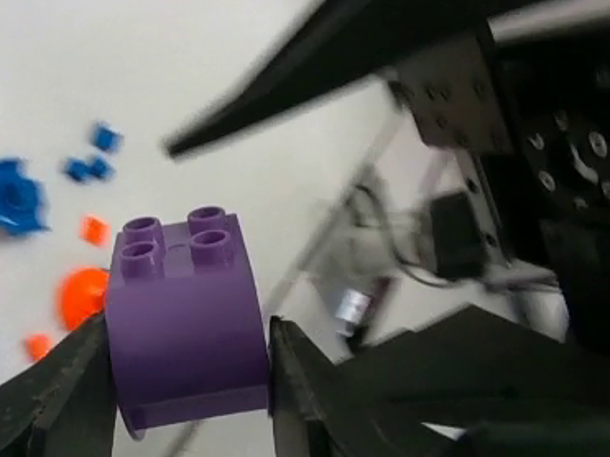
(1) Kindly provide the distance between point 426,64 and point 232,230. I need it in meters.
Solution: about 0.084 m
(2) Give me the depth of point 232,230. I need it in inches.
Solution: about 6.0 in
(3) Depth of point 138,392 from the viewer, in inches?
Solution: about 5.1 in
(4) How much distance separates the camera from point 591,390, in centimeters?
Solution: about 17.0 cm
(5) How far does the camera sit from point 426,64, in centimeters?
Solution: about 19.7 cm
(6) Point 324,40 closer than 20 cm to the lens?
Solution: yes
